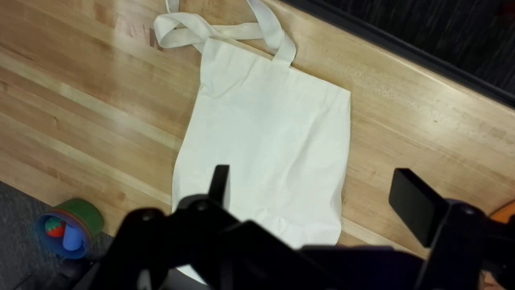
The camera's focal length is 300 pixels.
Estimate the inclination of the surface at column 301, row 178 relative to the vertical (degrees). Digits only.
75

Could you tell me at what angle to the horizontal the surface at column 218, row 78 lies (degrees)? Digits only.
14

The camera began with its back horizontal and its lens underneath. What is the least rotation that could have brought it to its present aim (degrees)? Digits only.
29

